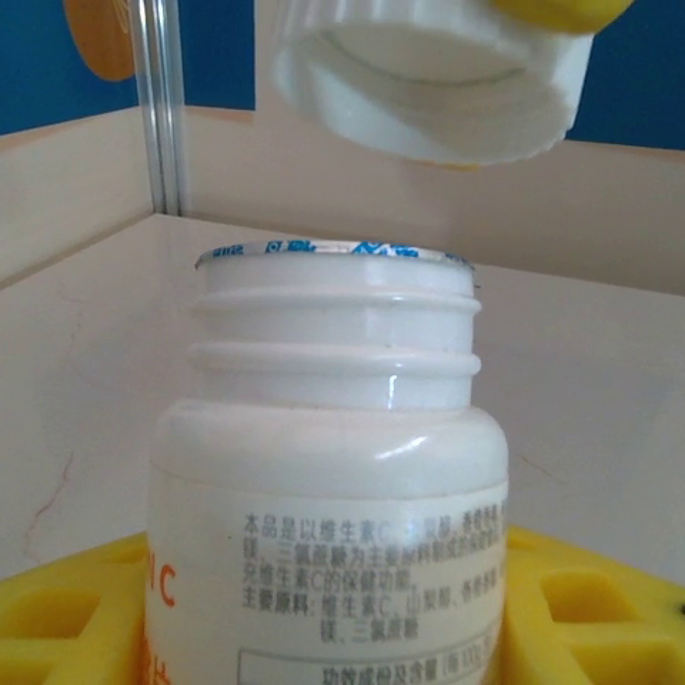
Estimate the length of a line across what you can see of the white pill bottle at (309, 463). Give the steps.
Real size ≈ 3.9 cm
Endpoints: (151, 461), (507, 467)
Size in the image = √((507 - 151)² + (467 - 461)²) = 356 px
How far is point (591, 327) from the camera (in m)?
0.48
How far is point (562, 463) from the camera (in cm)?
33.2
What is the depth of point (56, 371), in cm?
40.4
